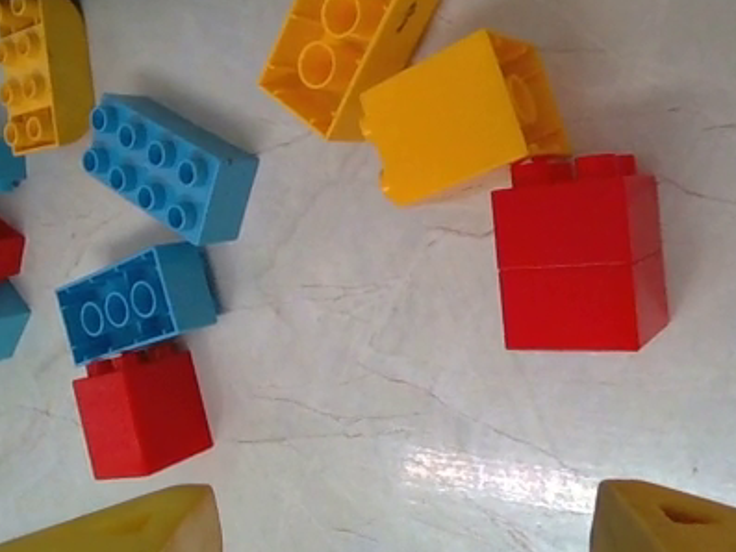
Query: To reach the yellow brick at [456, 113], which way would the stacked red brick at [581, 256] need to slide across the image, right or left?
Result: Left.
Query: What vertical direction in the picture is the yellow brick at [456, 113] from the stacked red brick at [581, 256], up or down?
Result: Up.
